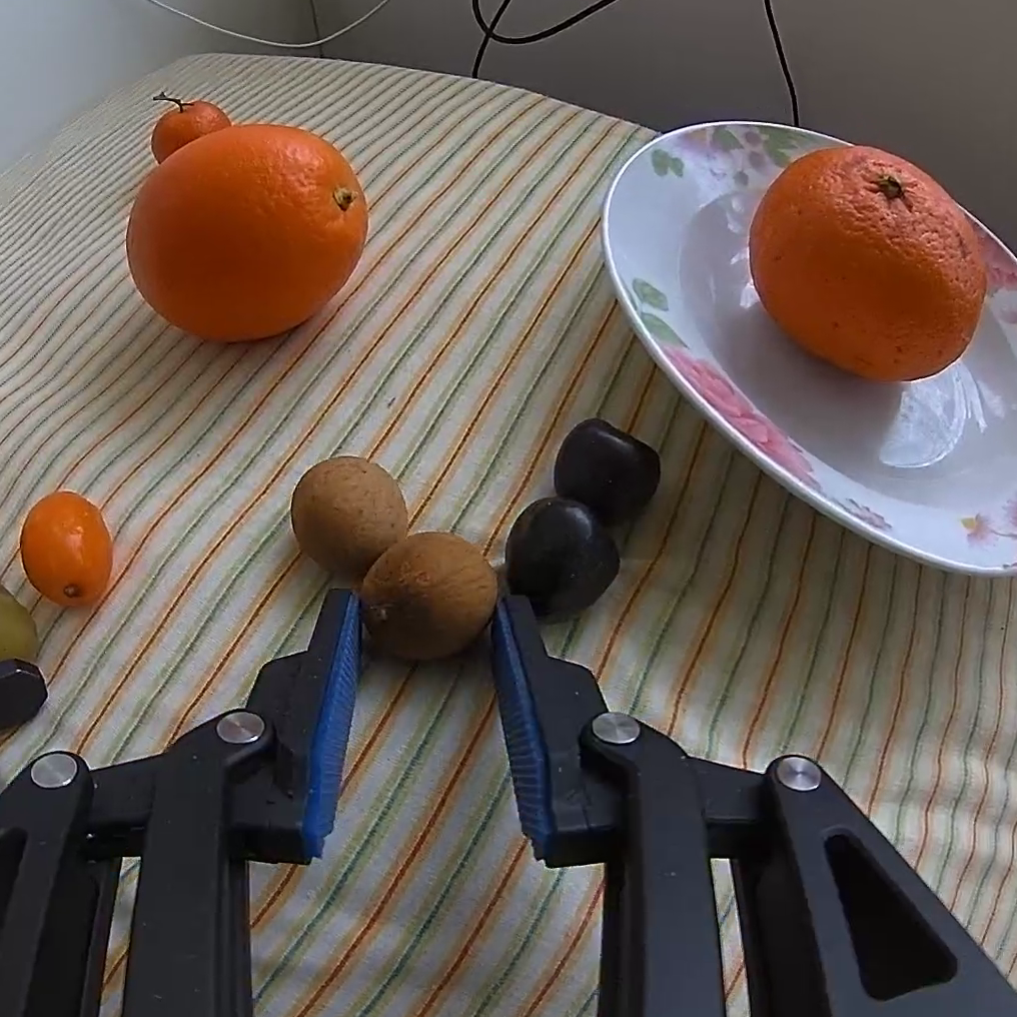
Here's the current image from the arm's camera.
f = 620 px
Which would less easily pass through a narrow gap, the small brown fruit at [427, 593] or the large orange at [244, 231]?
the large orange
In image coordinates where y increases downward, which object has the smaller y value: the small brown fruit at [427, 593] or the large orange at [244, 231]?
the large orange
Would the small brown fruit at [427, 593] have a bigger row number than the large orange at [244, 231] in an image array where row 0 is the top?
yes
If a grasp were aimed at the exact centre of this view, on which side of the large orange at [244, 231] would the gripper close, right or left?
right
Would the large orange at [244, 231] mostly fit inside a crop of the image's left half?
yes
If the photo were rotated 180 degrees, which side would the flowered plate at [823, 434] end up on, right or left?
left
